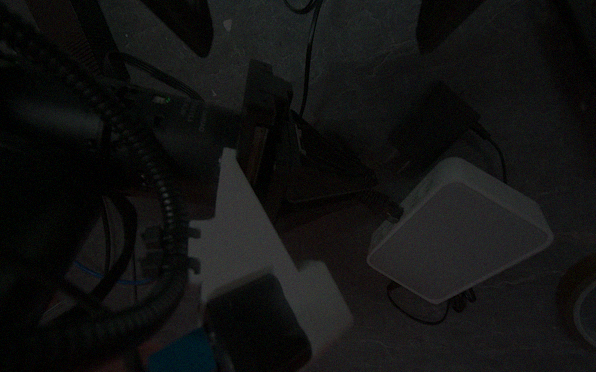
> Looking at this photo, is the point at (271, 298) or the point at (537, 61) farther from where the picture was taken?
The point at (537, 61), I'd say.
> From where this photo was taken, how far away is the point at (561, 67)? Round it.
It's about 14 cm away.
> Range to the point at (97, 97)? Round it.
11 cm from the camera.
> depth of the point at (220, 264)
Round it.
Close to 9 cm.
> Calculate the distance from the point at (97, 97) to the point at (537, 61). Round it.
Roughly 24 cm.
